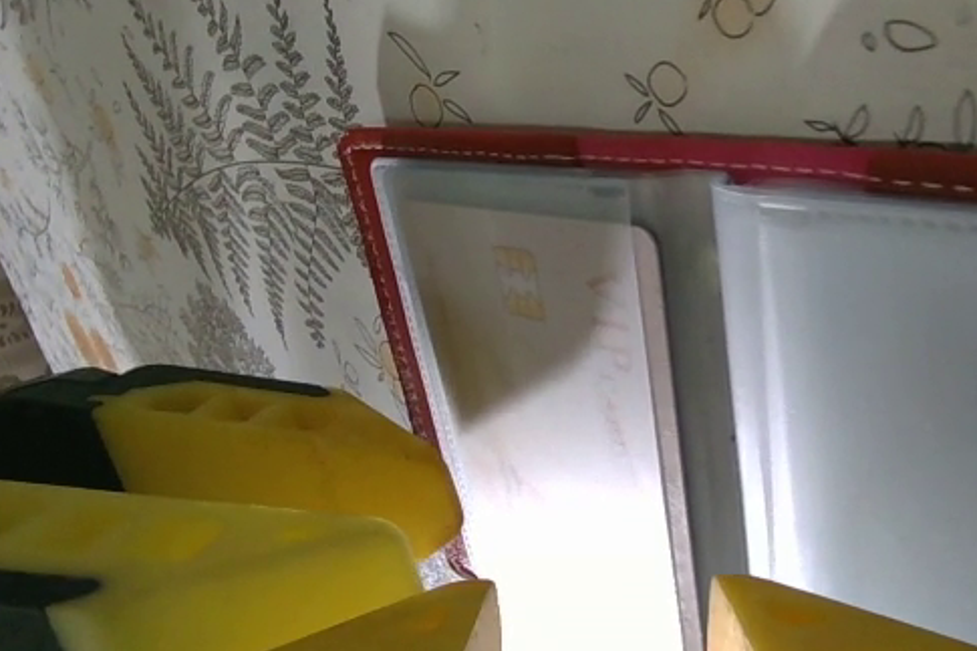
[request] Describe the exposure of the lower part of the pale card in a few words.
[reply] Overexposed, washed out white
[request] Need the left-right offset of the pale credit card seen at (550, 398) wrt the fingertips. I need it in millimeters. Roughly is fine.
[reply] 8 millimeters to the left to line up with the pale credit card seen at (550, 398).
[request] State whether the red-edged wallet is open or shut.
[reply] Open
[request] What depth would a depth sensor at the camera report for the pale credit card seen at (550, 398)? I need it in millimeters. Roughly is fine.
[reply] Its depth is about 128 millimeters.
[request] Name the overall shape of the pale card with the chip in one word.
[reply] Rectangle
